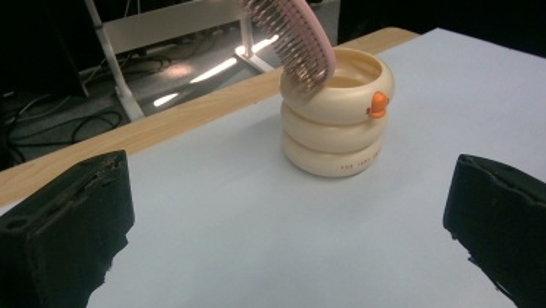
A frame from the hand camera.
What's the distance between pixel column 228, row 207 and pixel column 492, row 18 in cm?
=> Around 118.5 cm, point to point.
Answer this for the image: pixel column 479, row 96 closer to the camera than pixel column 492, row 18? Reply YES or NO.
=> YES
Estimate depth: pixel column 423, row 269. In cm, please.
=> About 24.8 cm from the camera.
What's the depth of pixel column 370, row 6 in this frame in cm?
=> Depth: 137.6 cm.
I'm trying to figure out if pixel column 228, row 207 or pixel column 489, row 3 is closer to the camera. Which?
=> Pixel column 228, row 207 is in front.
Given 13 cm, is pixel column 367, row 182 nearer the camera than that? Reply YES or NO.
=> NO
